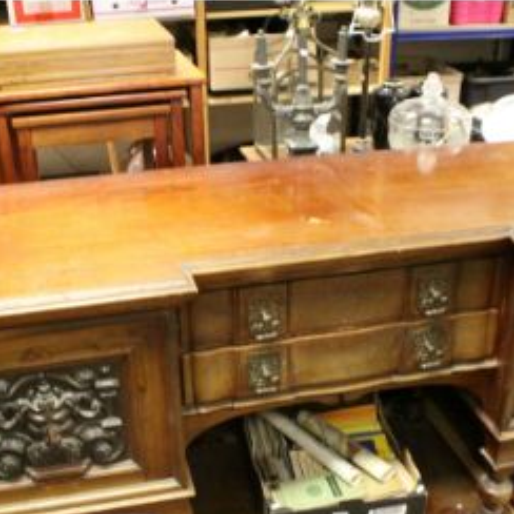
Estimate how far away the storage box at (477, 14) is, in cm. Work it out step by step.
Edges: (449, 13), (504, 13)
Physical span ≈ 19.9 cm
Apparent span = 504 - 449 = 55 px
Focal length ≈ 830 px
Distance from the camera = focal length · physical span / apparent span = 830 · 19.9 / 55 = 300.3 cm
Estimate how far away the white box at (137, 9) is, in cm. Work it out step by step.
Edges: (92, 9), (194, 9)
Physical span ≈ 32.5 cm
Apparent span = 194 - 92 = 102 px
Distance from the camera = focal length · physical span / apparent span = 830 · 32.5 / 102 = 264.5 cm
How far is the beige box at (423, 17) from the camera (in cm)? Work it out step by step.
Edges: (396, 15), (449, 15)
Physical span ≈ 19.5 cm
Apparent span = 449 - 396 = 53 px
Distance from the camera = focal length · physical span / apparent span = 830 · 19.5 / 53 = 305.4 cm
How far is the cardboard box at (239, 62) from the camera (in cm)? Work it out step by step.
Edges: (208, 44), (283, 44)
Physical span ≈ 26.2 cm
Apparent span = 283 - 208 = 75 px
Distance from the camera = focal length · physical span / apparent span = 830 · 26.2 / 75 = 289.9 cm
